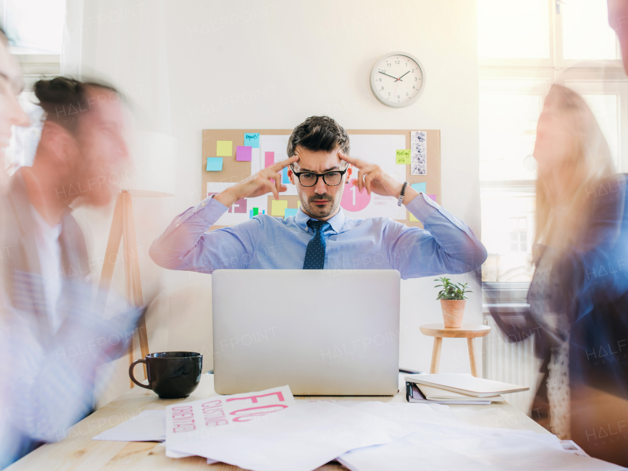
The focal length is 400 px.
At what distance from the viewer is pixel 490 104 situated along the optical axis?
0.39m

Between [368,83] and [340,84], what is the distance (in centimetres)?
19

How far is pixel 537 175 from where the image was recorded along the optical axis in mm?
321

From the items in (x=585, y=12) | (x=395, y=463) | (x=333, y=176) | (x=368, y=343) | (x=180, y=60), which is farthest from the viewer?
(x=180, y=60)

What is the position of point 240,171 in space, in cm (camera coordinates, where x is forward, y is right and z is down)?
(259, -47, -41)

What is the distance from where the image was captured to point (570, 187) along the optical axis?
0.30 metres

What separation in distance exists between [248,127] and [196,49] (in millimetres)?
605

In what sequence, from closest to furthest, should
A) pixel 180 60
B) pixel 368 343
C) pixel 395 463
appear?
pixel 395 463, pixel 368 343, pixel 180 60

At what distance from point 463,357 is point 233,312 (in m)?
2.18

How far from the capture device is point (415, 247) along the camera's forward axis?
1720mm

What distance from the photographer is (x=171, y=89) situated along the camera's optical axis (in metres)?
2.57

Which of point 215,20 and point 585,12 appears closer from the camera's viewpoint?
point 585,12

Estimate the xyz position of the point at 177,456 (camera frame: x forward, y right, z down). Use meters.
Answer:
(0.49, -0.17, 0.27)

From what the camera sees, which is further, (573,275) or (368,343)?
(368,343)

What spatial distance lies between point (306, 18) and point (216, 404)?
2.61m

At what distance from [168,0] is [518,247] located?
286cm

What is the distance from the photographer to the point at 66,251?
1.72 ft

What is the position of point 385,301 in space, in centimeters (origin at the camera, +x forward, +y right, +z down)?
(75, 13, 12)

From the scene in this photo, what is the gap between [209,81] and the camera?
8.60 feet

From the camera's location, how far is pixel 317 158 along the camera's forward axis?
1.64 m

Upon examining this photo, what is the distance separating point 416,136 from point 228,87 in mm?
1268

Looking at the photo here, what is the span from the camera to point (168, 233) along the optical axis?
1542mm

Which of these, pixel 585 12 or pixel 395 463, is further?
pixel 395 463
